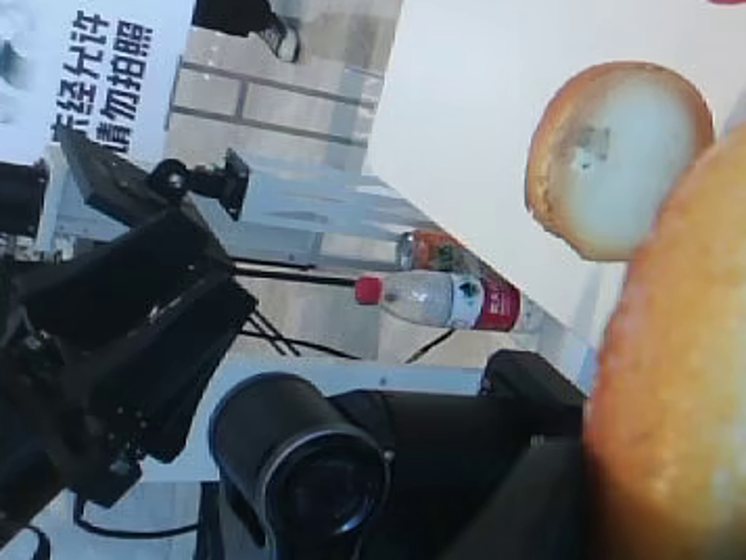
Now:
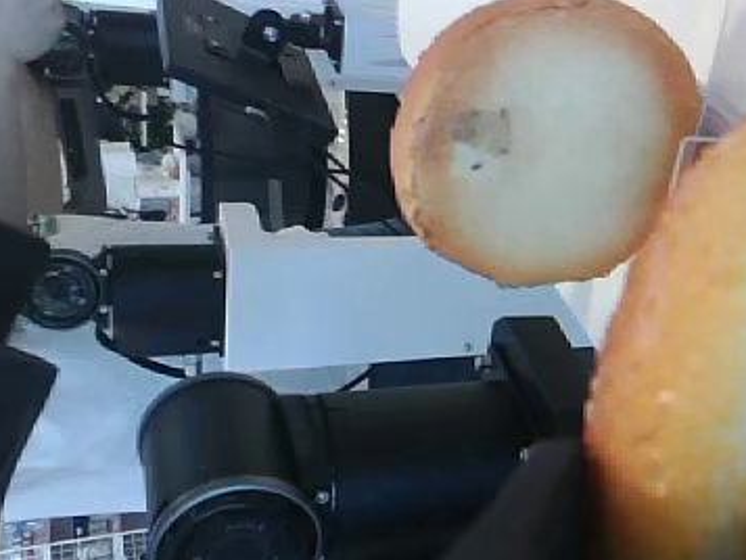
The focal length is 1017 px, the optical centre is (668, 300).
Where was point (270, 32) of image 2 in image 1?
[176, 179]
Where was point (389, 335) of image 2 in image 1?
hidden
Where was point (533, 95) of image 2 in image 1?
[625, 122]
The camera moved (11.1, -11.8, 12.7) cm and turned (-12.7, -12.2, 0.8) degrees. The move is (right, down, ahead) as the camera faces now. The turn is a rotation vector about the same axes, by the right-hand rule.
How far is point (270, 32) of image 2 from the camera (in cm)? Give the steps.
Match in image 1: (176, 179)
Lens distortion: small
With the camera's turn undone = (176, 179) rotated by (12.7, 12.2, -0.8) degrees = (402, -36)
Disparity in x = 402 − 270 = 132 px
Pixels from centre = 402 − 668 = -266 px
Depth = (focal length × move right − pixels from centre × move ahead) / disparity = (1017 × 11.1 − (-266) × 12.7) / 132 = (11288.7 − (-3378.2)) / 132 = 14666.9 / 132 = 111.1 cm
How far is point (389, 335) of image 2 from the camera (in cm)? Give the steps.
Match in image 1: hidden, so can't triangulate
Estimated depth ≈ 97.5 cm
